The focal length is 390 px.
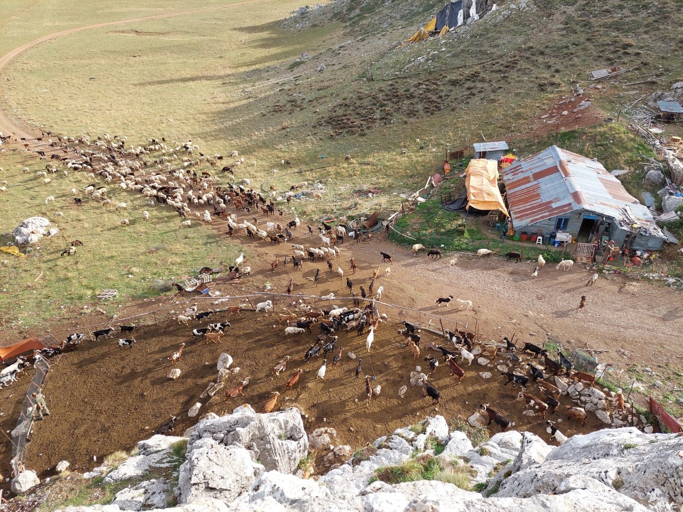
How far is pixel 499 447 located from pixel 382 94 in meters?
47.7

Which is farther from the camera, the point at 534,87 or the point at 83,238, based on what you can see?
the point at 534,87

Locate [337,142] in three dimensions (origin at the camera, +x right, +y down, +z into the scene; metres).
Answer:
(-0.43, -13.32, 45.25)

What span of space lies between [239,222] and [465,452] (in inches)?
975

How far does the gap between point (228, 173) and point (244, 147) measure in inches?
321

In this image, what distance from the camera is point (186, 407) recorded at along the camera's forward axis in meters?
16.6

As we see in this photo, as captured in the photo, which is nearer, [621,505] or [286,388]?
[621,505]

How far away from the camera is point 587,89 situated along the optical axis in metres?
41.7

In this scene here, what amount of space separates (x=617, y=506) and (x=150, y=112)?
67.2 m

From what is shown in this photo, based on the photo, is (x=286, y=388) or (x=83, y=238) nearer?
(x=286, y=388)

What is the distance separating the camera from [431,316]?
68.0ft

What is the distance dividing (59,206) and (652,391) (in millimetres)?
43285

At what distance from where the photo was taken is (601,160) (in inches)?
1246

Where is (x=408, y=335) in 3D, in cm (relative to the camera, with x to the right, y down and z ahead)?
(334, 398, 1934)

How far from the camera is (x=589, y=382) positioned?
1591 cm

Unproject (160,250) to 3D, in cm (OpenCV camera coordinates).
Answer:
(-1323, -41, 2820)

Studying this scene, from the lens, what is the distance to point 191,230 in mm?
30750

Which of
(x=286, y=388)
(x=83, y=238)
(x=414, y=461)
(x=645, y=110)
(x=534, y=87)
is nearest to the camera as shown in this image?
(x=414, y=461)

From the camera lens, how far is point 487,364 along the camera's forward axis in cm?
1756

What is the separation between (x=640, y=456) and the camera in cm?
836

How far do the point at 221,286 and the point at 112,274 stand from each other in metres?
7.97

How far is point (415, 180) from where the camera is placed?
117 ft

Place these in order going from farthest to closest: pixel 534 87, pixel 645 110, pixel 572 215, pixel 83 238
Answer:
1. pixel 534 87
2. pixel 645 110
3. pixel 83 238
4. pixel 572 215
